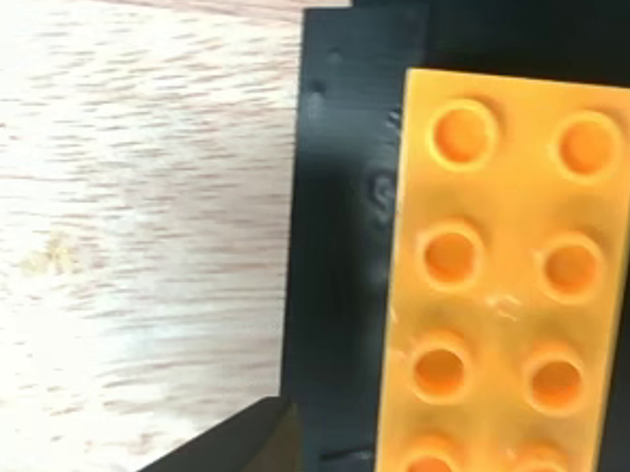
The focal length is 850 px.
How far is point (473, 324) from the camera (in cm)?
12.4
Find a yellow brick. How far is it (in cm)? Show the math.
Location: (518, 164)
Opposite edges: (390, 288), (618, 309)
Size in pixels = sqrt((618 - 390)^2 + (309 - 288)^2) = 229 px
Real size ≈ 3.3 cm
Distance from the camera = focal length * real size / size in pixels = 850 * 3.3 / 229 = 12.2 cm
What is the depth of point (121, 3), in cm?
13.6
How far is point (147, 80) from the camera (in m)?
0.139
